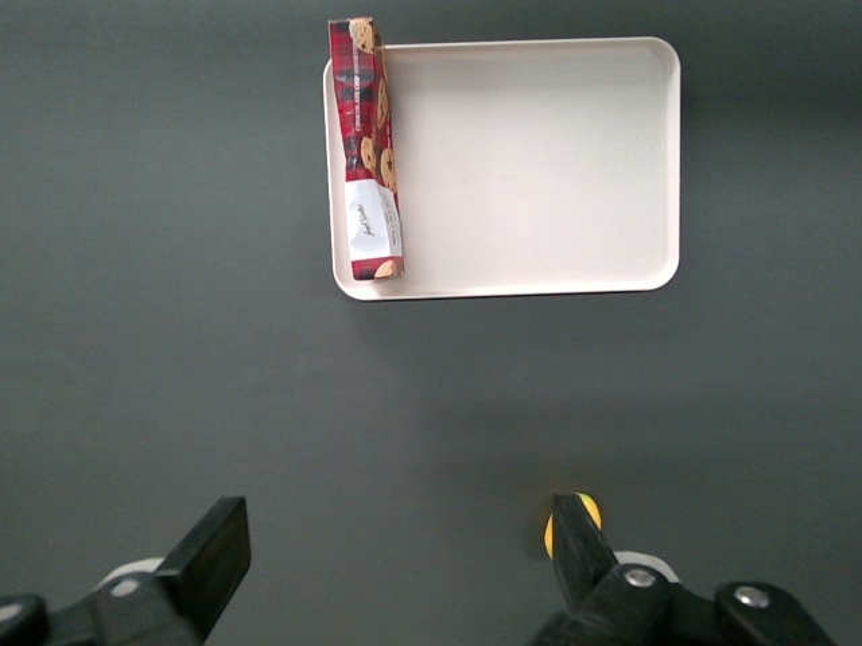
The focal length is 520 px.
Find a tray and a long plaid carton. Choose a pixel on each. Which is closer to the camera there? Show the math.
Tray: pixel (536, 147), depth: about 56.5 cm
Long plaid carton: pixel (354, 39), depth: about 48.5 cm
Comparison: 48.5 < 56.5
Closer: long plaid carton
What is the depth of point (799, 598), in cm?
62.1
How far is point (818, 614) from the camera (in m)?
0.624
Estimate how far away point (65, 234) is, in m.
0.571
